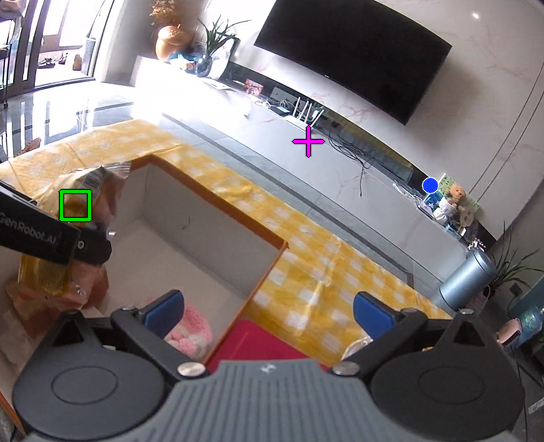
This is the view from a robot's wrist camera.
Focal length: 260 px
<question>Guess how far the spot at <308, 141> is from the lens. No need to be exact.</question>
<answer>1.6 meters</answer>
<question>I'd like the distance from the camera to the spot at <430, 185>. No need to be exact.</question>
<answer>1.6 meters</answer>
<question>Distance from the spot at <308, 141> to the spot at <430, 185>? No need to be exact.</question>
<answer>0.9 meters</answer>
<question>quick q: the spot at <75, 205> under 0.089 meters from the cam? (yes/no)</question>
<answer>No</answer>
